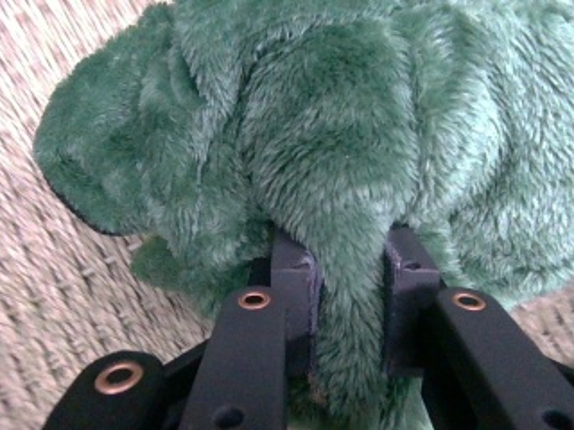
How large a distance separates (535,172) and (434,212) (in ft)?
0.08

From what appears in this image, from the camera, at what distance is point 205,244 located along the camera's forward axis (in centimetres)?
9.4

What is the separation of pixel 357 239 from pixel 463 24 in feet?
0.17

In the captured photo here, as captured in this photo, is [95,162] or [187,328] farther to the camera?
[187,328]

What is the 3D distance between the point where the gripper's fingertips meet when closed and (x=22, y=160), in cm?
15.3

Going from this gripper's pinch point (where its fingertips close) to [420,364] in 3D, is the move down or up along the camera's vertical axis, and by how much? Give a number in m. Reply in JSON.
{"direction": "down", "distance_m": 0.023}

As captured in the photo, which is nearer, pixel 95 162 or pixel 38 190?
pixel 95 162

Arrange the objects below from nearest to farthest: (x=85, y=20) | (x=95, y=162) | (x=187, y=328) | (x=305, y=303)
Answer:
(x=305, y=303)
(x=95, y=162)
(x=187, y=328)
(x=85, y=20)

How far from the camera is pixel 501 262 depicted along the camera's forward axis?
0.09 metres

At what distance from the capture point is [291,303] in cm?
7.8

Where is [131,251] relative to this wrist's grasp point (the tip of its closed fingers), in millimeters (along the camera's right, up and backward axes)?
(-82, -9, -61)

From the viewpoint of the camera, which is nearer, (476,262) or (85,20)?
(476,262)

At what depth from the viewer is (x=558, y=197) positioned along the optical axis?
3.41 inches

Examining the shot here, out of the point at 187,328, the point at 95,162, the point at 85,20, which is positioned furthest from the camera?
the point at 85,20

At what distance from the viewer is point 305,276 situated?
0.08m

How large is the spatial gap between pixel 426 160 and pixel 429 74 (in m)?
0.02

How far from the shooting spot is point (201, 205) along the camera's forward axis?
0.09 m

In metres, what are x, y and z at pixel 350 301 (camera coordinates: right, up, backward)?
(0.014, -0.018, -0.082)

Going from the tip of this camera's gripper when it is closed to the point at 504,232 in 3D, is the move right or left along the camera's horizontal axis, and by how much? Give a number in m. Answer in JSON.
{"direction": "right", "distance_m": 0.037}

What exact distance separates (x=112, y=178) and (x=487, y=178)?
9.0 centimetres

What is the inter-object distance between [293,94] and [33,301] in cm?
15.1

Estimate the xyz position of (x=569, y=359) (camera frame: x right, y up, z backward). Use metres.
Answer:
(0.129, -0.066, -0.171)

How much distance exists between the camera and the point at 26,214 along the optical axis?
6.91 inches

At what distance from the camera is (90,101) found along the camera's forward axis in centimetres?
10.0

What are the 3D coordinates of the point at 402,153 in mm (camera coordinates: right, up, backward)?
(25, 13, -82)

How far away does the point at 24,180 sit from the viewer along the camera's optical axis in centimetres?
17.8
